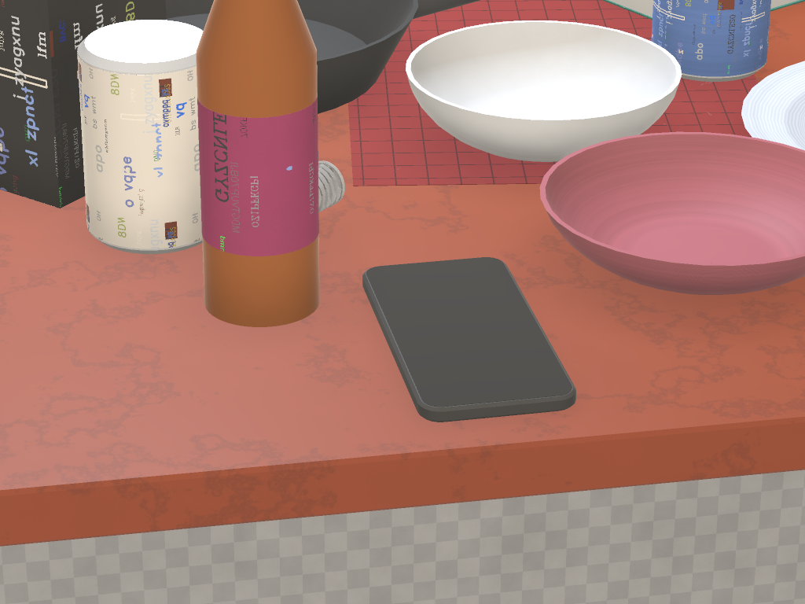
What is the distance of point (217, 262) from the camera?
1.297 metres

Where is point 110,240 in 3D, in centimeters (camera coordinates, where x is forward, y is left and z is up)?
(138.0, 15.8, 3.3)

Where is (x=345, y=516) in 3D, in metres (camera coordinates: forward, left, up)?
(2.347, 0.052, -0.197)

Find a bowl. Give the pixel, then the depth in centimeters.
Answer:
(542,86), 157.2 centimeters

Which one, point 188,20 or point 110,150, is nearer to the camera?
point 110,150

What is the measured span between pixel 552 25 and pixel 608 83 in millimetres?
53

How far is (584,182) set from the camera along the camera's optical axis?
1.408m

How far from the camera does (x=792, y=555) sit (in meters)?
2.462

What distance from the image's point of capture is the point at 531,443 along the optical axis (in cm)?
119.9

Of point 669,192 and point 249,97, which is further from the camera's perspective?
point 669,192

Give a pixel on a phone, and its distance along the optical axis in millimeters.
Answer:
(466, 340), 1274 millimeters

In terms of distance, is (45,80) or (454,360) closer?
(454,360)

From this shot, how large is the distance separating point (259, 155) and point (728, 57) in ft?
1.455

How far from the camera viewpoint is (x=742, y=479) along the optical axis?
2412mm

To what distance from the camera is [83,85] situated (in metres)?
1.354

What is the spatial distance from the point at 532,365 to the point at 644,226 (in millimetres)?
186

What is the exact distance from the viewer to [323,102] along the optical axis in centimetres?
155.4

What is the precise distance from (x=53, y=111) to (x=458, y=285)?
25.4 centimetres

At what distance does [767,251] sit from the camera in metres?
1.378
